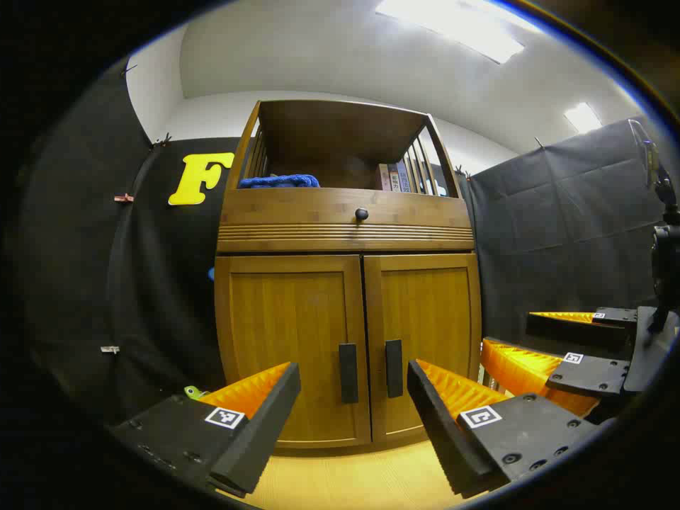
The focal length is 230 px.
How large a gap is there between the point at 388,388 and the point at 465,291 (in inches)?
11.36

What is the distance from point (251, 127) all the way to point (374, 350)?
2.269 feet

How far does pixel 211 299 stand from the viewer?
0.703 meters

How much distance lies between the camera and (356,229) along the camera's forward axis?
435mm

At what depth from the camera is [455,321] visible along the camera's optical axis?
427mm

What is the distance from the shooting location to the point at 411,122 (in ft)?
2.167

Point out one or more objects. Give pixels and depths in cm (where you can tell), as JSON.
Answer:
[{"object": "pale wooden floor", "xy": [353, 474]}, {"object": "small round knob", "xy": [361, 214], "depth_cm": 42.4}]

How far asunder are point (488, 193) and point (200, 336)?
175.4 centimetres

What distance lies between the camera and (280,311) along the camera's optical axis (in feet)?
1.260

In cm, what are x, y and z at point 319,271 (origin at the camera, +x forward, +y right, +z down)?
(40.5, -3.8, 3.4)

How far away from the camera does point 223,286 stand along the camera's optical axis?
1.208 feet

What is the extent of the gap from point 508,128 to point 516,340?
2.719 metres

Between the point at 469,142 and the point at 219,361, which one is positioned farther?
the point at 469,142

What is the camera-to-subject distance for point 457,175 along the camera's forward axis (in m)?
1.380

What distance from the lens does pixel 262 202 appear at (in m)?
0.421

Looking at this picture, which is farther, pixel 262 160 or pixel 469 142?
pixel 469 142

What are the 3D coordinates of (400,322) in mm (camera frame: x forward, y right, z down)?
(410, 116, 149)

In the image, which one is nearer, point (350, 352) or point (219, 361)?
point (350, 352)
